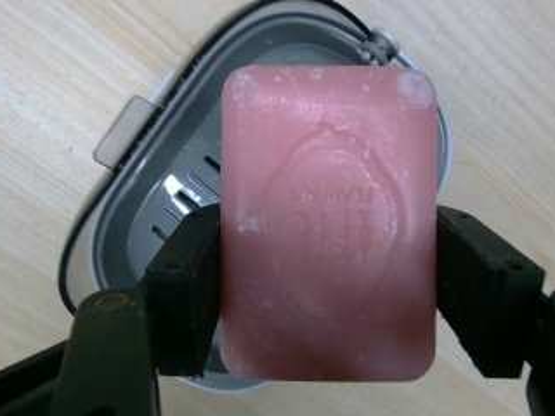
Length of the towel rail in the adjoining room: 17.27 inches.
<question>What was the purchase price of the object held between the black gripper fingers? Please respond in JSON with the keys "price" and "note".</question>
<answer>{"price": null, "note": "The price cannot be determined from the photo."}</answer>
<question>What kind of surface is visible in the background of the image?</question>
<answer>A light wood-grain surface.</answer>
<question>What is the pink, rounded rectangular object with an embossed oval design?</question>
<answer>It appears to be a bar of soap.</answer>
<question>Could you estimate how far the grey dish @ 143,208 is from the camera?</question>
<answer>14.0 centimetres</answer>
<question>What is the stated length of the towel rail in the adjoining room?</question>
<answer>17.27 inches.</answer>
